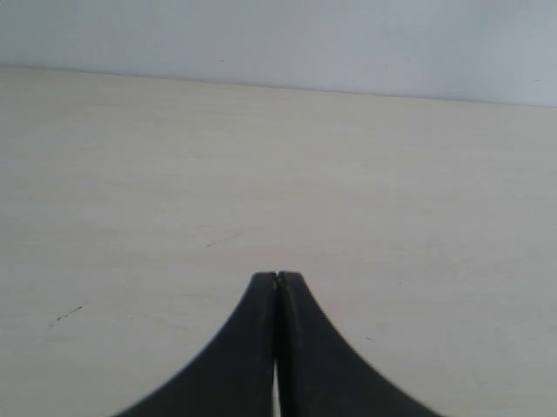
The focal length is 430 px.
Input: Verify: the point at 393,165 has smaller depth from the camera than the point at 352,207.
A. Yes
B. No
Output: B
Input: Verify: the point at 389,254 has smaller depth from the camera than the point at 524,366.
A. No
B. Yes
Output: A
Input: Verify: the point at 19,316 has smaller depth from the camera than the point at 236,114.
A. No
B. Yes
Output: B
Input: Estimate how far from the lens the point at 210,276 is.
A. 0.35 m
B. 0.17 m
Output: A
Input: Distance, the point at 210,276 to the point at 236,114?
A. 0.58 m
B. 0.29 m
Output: B
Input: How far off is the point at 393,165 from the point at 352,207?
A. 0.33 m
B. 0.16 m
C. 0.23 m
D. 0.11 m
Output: D
